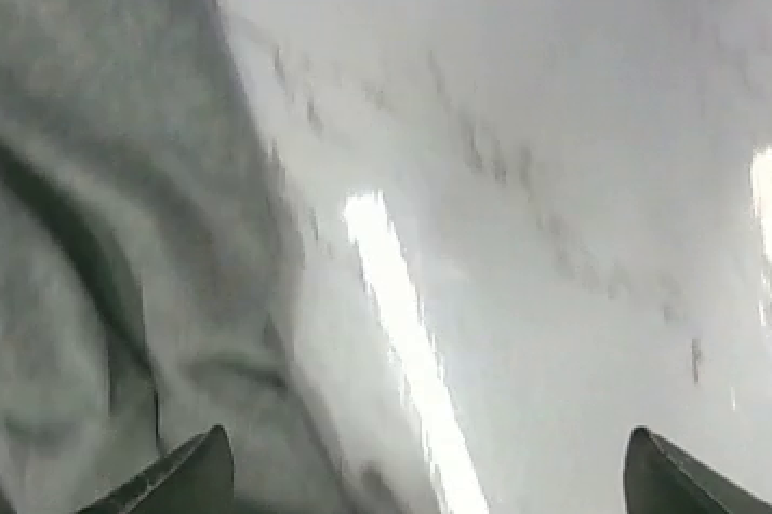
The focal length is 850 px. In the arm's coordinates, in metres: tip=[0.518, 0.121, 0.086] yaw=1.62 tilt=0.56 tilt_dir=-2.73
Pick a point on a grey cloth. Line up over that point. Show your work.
Grey cloth: at (16, 253)
Going straight down, the gripper lands at: (488, 326)
Gap right in the picture ≈ -0.133 m
Gap up in the picture ≈ 0.013 m
Picture right, in the arm's axes = (cos(yaw), sin(yaw)) = (cos(1.62), sin(1.62)) = (-0.049, 0.999)
Picture up, in the arm's axes = (-sin(yaw), cos(yaw)) = (-0.999, -0.049)
Move = gap right × picture right + gap up × picture up = -0.133 × (-0.049, 0.999) + 0.013 × (-0.999, -0.049) = (-0.006, -0.134) m
Goal = tip + move = (0.518, 0.121) + (-0.006, -0.134) = (0.512, -0.013) m
Length of the move = √((-0.006)² + (-0.134)²) = 0.134 m
Lined up before the move (within 0.02 m)? 0.134 ≥ 0.02, so no
